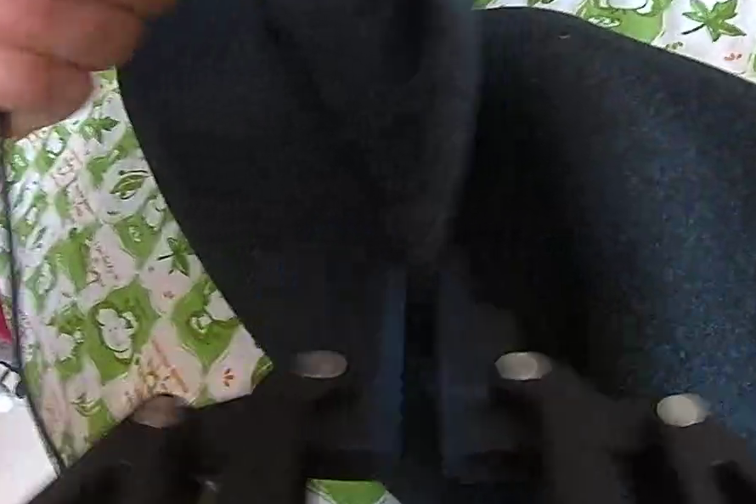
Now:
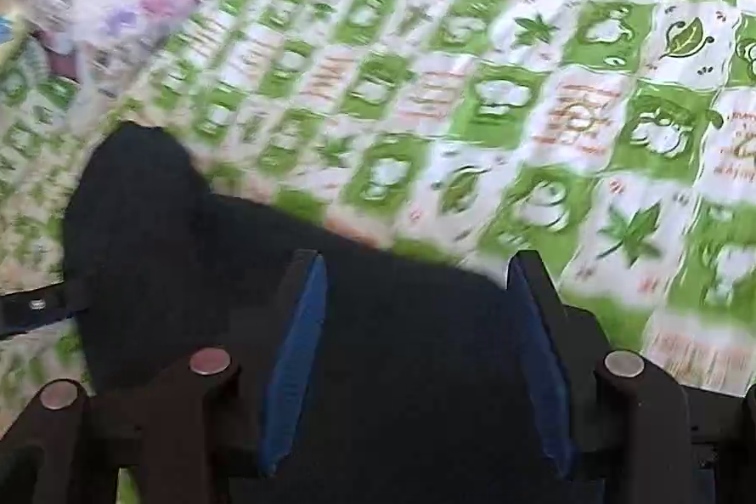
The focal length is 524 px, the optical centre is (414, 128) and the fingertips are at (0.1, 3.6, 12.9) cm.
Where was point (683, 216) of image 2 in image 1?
out of view
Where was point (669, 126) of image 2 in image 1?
out of view
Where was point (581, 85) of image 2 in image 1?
out of view
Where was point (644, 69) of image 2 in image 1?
out of view
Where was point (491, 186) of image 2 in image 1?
out of view
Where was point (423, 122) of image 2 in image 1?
out of view
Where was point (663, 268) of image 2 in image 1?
[746, 43]
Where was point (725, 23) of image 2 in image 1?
out of view
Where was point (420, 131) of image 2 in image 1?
out of view
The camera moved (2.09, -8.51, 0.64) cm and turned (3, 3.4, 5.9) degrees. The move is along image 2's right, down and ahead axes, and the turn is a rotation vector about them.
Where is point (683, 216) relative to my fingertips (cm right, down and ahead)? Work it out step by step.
Match in image 1: out of view, so can't triangulate
Estimated depth ≈ 17.4 cm
Right of the camera ≈ 10.0 cm
Down from the camera ≈ 3.3 cm
From the fingertips = (right, down, depth) - fingertips = (10.0, 3.3, 17.4) - (0.1, 3.6, 12.9) = (9.9, -0.3, 4.5) cm
Would closing now pinch that exact spot? no
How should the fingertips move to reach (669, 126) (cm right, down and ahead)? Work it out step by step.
Match in image 1: out of view, so can't triangulate
Estimated depth ≈ 19.7 cm
Right of the camera ≈ 10.5 cm
Down from the camera ≈ -0.1 cm
From the fingertips = (right, down, depth) - fingertips = (10.5, -0.1, 19.7) - (0.1, 3.6, 12.9) = (10.4, -3.7, 6.8) cm
Would closing now pinch that exact spot? no
